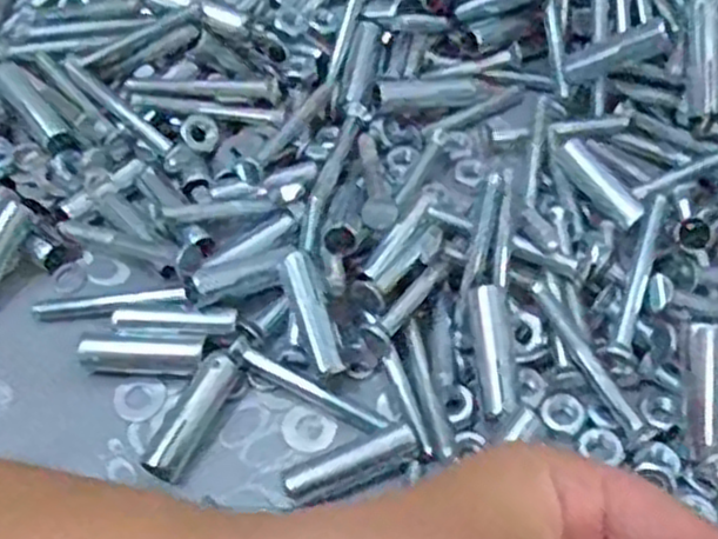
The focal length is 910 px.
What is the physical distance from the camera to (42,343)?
0.292m

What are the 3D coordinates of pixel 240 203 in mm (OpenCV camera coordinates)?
(-42, -23, 320)

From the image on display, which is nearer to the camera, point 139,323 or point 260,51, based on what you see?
point 139,323

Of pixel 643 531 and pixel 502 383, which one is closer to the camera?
pixel 643 531

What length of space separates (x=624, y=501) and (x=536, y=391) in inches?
3.28

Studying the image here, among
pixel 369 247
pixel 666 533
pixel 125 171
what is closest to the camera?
pixel 666 533

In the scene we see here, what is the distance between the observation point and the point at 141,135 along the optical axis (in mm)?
328

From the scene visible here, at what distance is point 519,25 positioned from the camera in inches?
14.11

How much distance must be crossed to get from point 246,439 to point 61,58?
0.554ft

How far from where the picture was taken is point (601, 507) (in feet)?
0.630

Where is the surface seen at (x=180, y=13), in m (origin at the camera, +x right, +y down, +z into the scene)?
(-0.065, -0.093, 0.331)

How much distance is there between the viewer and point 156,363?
28.4 centimetres

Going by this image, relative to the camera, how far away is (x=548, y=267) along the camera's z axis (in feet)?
0.943

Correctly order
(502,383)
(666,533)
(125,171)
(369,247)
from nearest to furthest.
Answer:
(666,533)
(502,383)
(369,247)
(125,171)

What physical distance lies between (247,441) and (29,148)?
13.6 centimetres

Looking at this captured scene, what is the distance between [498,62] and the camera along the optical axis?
356 millimetres

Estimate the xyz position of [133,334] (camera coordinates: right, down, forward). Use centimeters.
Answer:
(-7.1, 2.1, 28.7)

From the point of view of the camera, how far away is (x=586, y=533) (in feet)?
0.631

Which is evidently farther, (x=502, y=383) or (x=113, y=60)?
(x=113, y=60)

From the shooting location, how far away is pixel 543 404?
0.895 feet

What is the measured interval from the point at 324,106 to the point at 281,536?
0.197 meters

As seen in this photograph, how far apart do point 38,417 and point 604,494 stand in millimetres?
173

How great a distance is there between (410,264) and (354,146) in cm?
6.4
